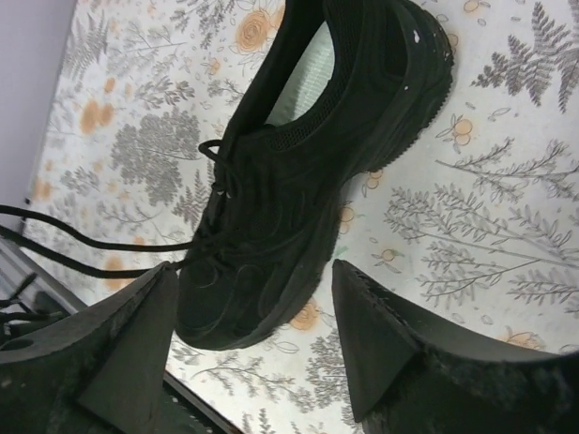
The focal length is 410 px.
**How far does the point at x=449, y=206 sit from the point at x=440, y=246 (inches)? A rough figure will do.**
Approximately 1 inch.

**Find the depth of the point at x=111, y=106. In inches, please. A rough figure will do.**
Approximately 19 inches.

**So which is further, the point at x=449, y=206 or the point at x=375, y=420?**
The point at x=449, y=206 is farther.

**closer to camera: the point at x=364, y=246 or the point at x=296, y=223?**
That's the point at x=296, y=223.

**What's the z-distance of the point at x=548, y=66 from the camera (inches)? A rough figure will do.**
Roughly 10 inches from the viewpoint.

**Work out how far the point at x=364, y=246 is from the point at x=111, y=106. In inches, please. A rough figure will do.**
The distance is about 15 inches.

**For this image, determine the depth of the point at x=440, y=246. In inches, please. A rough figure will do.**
I'd estimate 10 inches.

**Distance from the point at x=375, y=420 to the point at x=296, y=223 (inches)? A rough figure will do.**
I get 6 inches.

